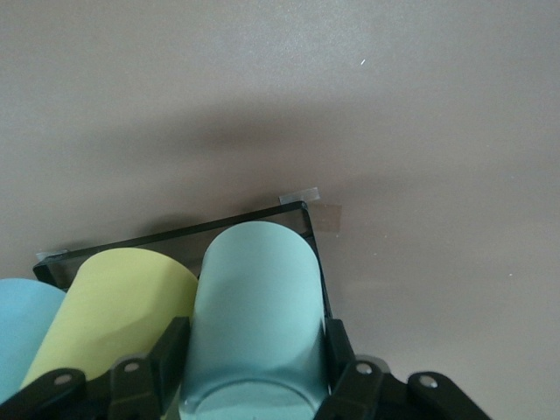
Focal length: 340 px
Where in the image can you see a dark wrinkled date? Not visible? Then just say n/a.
n/a

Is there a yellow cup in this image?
yep

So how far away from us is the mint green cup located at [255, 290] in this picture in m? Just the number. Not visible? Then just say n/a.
0.142

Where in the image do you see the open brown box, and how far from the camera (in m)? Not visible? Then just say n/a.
n/a

